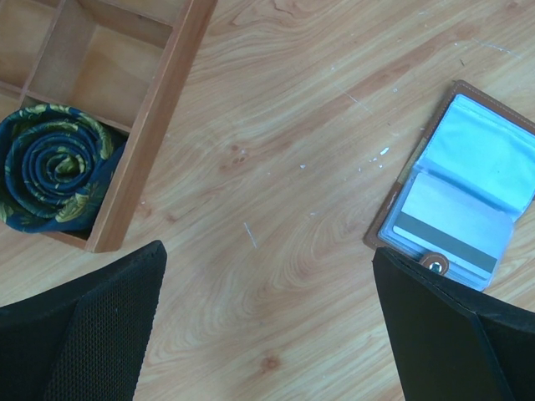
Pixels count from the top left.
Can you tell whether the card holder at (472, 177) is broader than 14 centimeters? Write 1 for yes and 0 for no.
0
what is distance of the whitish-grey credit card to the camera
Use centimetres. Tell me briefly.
Estimated at 28.5 centimeters.
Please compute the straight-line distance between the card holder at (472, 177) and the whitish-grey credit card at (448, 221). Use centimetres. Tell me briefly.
4.2 centimeters or so.
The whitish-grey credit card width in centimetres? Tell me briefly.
Around 5.2 centimeters across.
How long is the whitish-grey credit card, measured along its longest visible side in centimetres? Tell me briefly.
Probably 8.7 centimeters.
